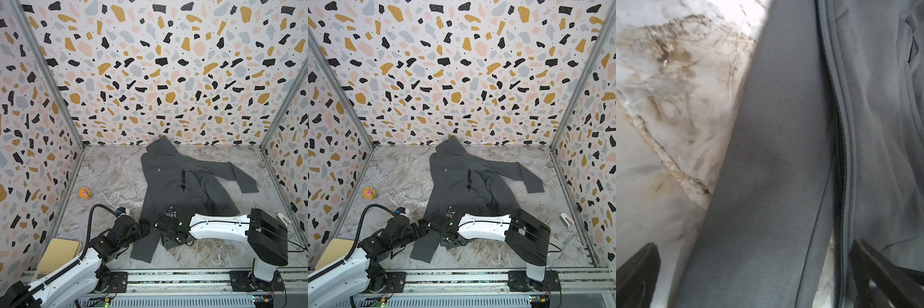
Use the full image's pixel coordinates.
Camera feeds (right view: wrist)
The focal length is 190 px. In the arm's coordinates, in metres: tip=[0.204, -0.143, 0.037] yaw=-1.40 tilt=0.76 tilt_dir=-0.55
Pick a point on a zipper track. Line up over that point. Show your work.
Zipper track: at (840, 130)
Going straight down, the gripper lands at: (727, 237)
Error right in the image ≈ 0.095 m
Error up in the image ≈ 0.066 m
Image right, in the arm's axes = (cos(yaw), sin(yaw)) = (cos(-1.40), sin(-1.40)) = (0.170, -0.985)
Image up, in the arm's axes = (-sin(yaw), cos(yaw)) = (0.985, 0.170)
Move = error right × image right + error up × image up = 0.095 × (0.170, -0.985) + 0.066 × (0.985, 0.170) = (0.081, -0.082) m
New position = tip + move = (0.204, -0.143) + (0.081, -0.082) = (0.285, -0.225) m
Distance to move = √(0.081² + (-0.082)²) = 0.115 m
Lined up to begin with (within 0.02 m)? 0.115 ≥ 0.02, so no
